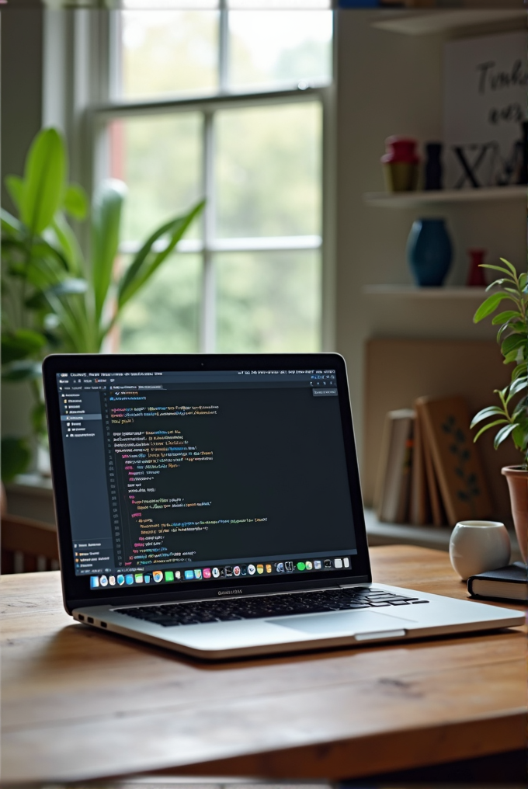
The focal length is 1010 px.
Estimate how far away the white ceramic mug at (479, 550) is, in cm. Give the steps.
Edges: (449, 550), (511, 550)
True size ≈ 8.4 cm
Size in pixels = 511 - 449 = 62 px
Distance from the camera = focal length × true size / size in pixels = 1010 × 8.4 / 62 = 136.8 cm
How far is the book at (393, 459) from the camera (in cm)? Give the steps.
Edges: (399, 409), (390, 523)
True size ≈ 31.3 cm
Size in pixels = √((399 - 390)² + (523 - 409)²) = 114 px
Distance from the camera = focal length × true size / size in pixels = 1010 × 31.3 / 114 = 277.3 cm
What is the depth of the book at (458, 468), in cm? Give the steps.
Edges: (439, 397), (470, 519)
True size ≈ 33.8 cm
Size in pixels = √((470 - 439)² + (519 - 397)²) = 126 px
Distance from the camera = focal length × true size / size in pixels = 1010 × 33.8 / 126 = 270.9 cm
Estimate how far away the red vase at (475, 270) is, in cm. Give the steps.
Edges: (476, 248), (476, 287)
True size ≈ 10.6 cm
Size in pixels = 287 - 248 = 39 px
Distance from the camera = focal length × true size / size in pixels = 1010 × 10.6 / 39 = 274.5 cm
